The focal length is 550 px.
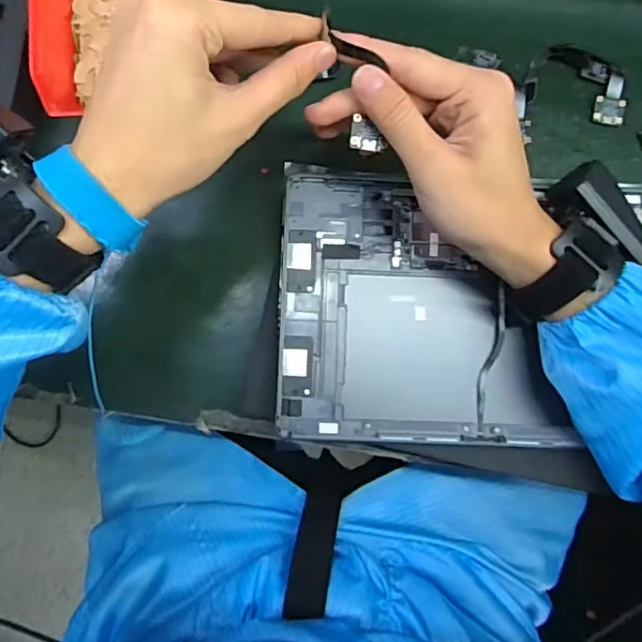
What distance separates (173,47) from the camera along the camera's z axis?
0.223m

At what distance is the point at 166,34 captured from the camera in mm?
220

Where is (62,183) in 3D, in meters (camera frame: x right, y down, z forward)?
(-0.116, -0.062, 0.238)

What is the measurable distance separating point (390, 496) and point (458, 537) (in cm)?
6.6

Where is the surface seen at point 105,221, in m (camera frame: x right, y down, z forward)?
(-0.098, -0.045, 0.244)

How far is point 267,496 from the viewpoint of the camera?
0.518 m

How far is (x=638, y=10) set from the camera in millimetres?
379

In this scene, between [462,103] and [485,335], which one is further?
[485,335]

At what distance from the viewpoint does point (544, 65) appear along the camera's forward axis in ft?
1.307

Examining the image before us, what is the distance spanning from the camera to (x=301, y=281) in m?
0.351

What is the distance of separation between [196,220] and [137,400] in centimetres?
13.4

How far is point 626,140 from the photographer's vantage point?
0.397m

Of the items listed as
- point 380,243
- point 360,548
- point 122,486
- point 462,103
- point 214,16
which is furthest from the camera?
point 122,486

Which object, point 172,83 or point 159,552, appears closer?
point 172,83

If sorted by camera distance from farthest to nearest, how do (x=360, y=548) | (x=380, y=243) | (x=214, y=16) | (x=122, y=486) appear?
(x=122, y=486), (x=360, y=548), (x=380, y=243), (x=214, y=16)

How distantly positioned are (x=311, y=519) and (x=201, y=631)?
117 mm

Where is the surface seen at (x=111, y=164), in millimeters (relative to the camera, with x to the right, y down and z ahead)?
(-94, -70, 238)

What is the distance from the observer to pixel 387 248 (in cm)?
35.8

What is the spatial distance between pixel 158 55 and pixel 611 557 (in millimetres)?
849

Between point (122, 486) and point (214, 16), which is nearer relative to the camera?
point (214, 16)

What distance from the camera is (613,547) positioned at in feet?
2.605

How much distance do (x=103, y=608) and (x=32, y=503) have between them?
69.3 cm

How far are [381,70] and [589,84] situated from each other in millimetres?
209
